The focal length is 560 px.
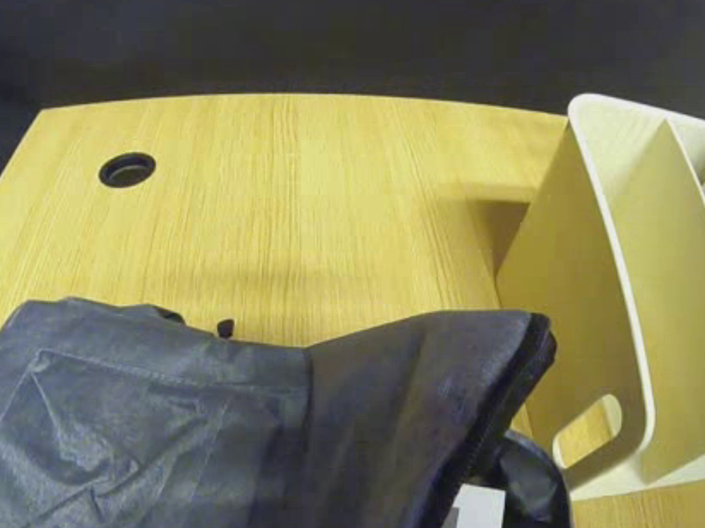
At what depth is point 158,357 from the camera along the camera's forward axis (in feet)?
1.14

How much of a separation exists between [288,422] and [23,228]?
1.133 feet

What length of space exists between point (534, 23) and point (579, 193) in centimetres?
34.1

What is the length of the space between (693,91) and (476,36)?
0.31m

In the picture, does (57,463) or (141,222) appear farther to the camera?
(141,222)

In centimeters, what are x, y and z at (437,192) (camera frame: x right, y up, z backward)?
(8.1, 8.0, -51.9)

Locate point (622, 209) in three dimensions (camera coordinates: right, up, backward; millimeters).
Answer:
(205, 55, -385)

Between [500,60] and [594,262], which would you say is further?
[500,60]

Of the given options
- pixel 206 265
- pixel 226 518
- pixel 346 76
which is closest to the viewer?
pixel 226 518

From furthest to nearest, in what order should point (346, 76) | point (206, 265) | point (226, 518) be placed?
point (346, 76), point (206, 265), point (226, 518)

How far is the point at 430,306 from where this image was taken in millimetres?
426

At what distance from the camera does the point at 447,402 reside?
0.423 feet

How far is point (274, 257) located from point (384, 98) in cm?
29.8

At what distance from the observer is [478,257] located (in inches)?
18.42

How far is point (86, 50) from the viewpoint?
49.9cm

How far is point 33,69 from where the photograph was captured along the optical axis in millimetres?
500

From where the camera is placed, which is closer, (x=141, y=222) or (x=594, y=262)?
(x=594, y=262)

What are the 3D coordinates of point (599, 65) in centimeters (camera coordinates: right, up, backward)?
(29.4, 28.7, -58.2)

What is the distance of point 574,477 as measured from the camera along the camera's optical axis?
0.941 feet

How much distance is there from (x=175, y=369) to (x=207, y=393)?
0.102 feet

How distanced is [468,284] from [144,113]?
41.9cm

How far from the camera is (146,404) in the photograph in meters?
0.32

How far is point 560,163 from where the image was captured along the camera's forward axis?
1.110 feet
